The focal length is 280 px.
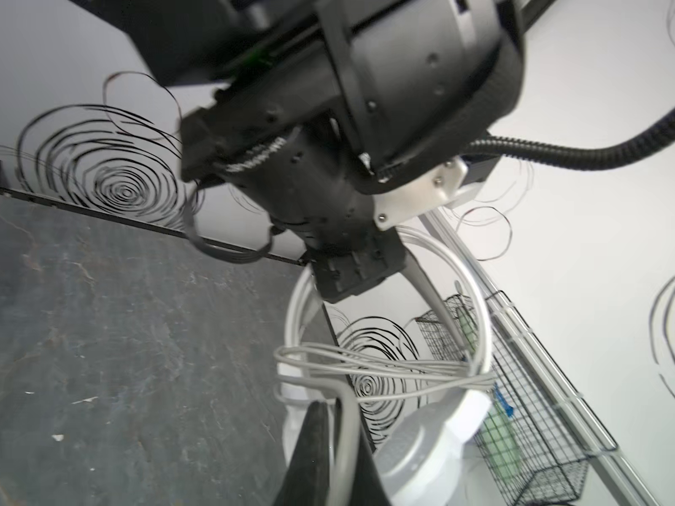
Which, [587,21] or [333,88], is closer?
[333,88]

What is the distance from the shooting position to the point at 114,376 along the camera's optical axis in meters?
0.415

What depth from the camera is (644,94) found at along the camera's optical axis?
0.504m

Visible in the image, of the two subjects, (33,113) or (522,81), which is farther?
(33,113)

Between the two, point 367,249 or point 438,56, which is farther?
point 367,249

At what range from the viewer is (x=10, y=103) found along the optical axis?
0.432 meters

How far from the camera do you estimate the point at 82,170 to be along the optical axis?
53.7cm

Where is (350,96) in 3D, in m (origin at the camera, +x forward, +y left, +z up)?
(0.100, -0.005, 0.052)

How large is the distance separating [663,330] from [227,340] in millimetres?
734

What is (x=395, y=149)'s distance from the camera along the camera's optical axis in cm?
11.3

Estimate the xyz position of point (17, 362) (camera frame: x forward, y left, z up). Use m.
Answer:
(0.354, 0.416, -0.133)

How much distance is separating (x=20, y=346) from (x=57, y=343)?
0.036 m

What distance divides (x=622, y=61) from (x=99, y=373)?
100.8 centimetres

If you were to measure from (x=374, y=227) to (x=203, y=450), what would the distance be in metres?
0.457

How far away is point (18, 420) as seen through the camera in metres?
0.326

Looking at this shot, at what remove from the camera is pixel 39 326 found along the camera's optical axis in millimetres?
389

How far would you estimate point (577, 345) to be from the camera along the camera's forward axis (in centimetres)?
50.3
